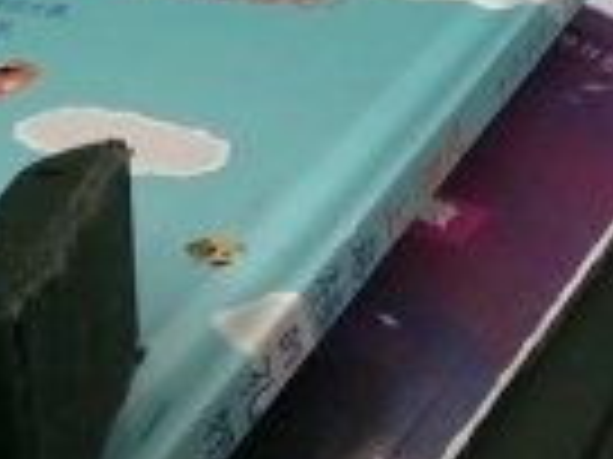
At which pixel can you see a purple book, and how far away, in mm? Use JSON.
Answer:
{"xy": [534, 204], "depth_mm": 172}

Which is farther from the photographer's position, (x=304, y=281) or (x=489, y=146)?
(x=489, y=146)

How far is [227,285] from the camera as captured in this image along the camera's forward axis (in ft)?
0.33

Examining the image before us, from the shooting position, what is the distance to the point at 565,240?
6.57 inches

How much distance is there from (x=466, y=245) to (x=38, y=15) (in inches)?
3.65

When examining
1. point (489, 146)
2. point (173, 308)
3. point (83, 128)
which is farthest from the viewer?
point (489, 146)

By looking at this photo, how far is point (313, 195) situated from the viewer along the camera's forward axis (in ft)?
0.38

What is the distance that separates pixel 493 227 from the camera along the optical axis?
0.17m

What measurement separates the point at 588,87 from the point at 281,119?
3.58 inches

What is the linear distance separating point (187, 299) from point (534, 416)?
0.236 ft

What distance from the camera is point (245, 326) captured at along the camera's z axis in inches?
3.64

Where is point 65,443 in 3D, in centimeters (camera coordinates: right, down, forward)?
(-1.8, 1.6, 7.4)

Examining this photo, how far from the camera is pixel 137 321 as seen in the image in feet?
0.29

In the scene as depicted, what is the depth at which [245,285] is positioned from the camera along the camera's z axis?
0.10m

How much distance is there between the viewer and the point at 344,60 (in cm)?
14.5

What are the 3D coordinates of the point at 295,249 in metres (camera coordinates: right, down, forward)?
(-0.001, 0.002, 0.107)

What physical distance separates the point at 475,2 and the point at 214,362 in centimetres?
9.1

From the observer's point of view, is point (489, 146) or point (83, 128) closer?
point (83, 128)
